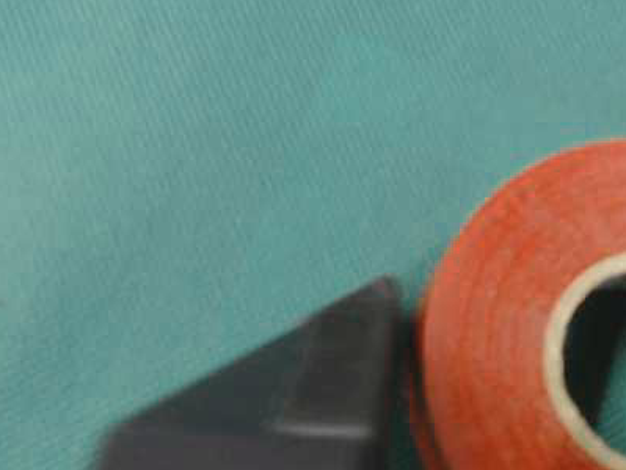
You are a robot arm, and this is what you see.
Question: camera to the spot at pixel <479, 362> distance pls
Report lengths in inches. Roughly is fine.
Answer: 6 in

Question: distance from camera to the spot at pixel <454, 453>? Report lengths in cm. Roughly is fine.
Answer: 14 cm

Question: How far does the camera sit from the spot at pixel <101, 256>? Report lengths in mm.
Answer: 168 mm

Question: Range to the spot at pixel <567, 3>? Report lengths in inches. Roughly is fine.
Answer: 7 in

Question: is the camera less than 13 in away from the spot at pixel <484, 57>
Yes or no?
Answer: Yes

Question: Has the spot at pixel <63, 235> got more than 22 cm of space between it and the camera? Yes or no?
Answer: No

